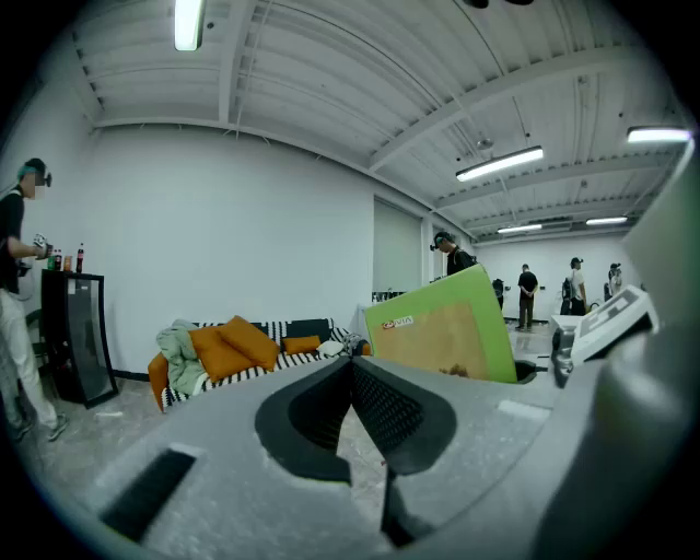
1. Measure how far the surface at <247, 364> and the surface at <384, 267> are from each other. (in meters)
Approx. 2.36 m
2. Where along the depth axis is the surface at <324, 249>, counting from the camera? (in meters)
Approx. 1.97 m
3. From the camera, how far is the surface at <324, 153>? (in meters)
Approx. 1.81 m
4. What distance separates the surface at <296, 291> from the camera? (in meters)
Approx. 1.76 m
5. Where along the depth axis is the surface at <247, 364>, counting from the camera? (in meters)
Approx. 1.09 m
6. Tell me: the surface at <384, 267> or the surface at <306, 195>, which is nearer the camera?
The surface at <306, 195>
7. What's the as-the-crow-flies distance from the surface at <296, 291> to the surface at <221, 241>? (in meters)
Approx. 0.93 m
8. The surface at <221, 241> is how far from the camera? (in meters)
Approx. 1.34 m
